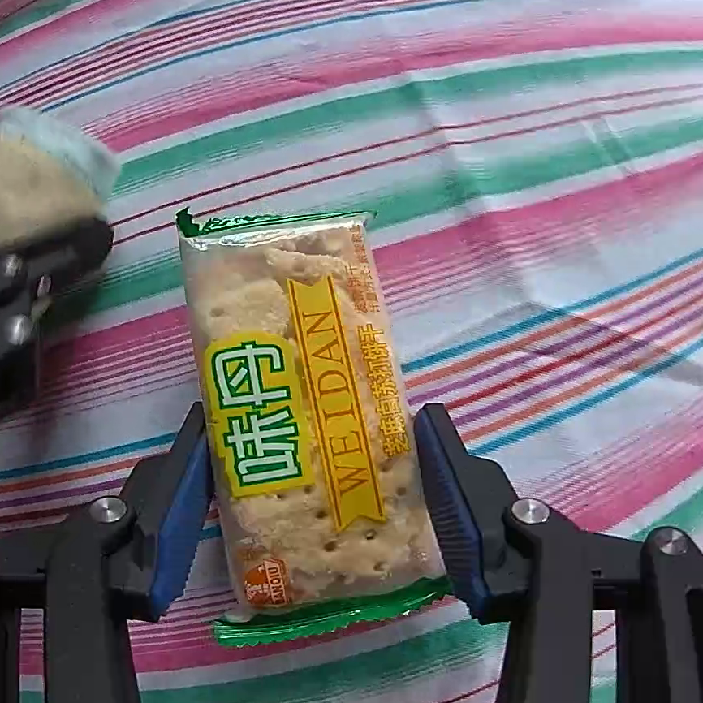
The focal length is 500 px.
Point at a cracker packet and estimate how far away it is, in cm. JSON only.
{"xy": [325, 522], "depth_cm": 10.0}
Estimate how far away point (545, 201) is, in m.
0.165
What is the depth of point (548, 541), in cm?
6.7
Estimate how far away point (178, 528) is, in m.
0.080
